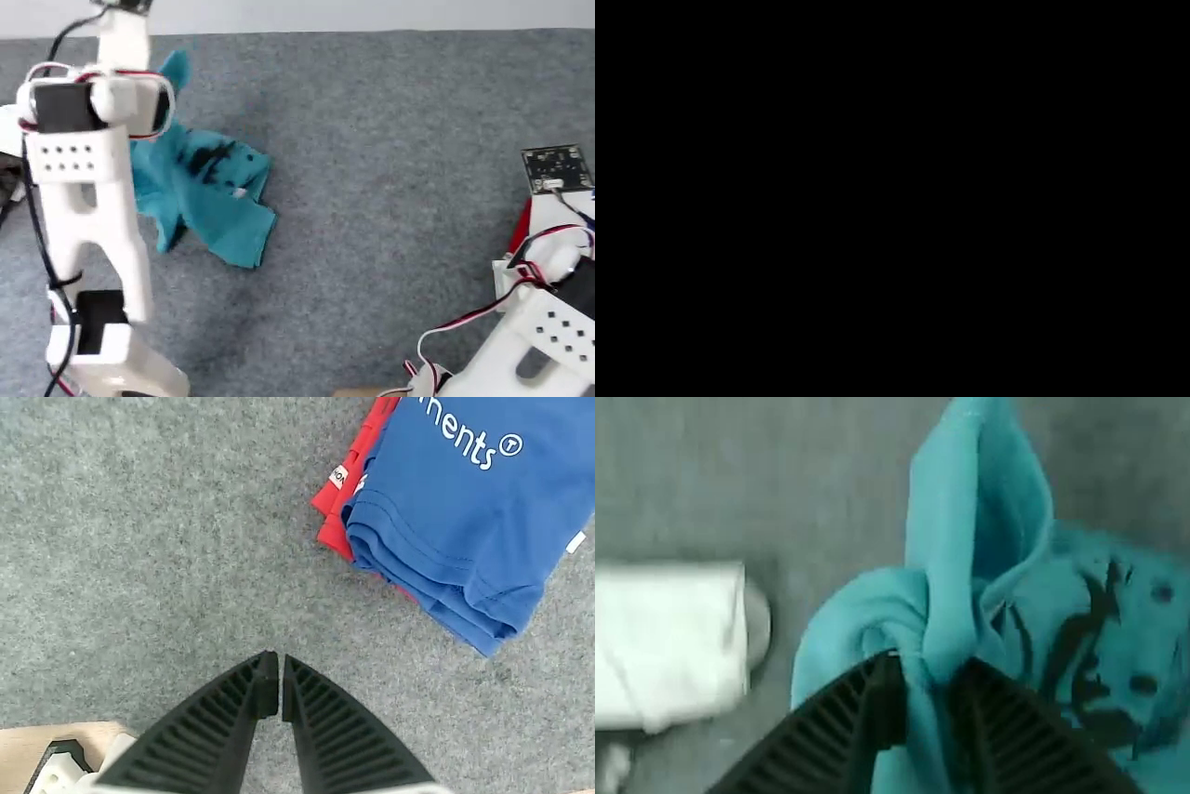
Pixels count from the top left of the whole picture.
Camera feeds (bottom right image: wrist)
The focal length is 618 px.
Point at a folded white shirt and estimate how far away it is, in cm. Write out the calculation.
Pixel: (633, 647)
Endpoints: (644, 565), (647, 733)
Apparent size = sqrt((647 - 644)^2 + (733 - 565)^2) = 168 px
Actual size: about 8.4 cm
Depth = focal length * actual size / apparent size = 618 * 8.4 / 168 = 30.9 cm
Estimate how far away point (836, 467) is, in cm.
36.7
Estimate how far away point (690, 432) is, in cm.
39.0
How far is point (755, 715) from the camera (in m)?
0.33
